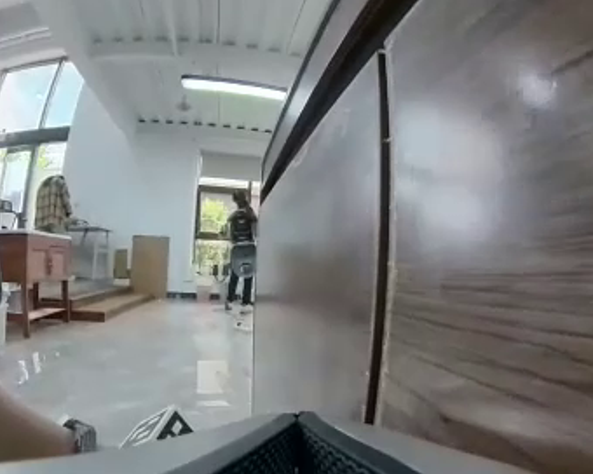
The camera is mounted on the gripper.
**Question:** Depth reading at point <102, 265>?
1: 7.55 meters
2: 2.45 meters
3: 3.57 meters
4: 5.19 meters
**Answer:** 3

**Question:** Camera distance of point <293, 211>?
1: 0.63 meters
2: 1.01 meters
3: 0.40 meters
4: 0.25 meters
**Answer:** 4

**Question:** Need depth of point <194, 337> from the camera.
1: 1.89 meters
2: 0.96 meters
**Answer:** 1

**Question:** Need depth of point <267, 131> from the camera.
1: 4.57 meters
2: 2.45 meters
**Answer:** 1

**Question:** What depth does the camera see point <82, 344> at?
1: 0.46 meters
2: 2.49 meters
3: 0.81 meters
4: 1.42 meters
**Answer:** 4

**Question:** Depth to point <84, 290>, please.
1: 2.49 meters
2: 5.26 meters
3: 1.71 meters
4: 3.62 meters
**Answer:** 1

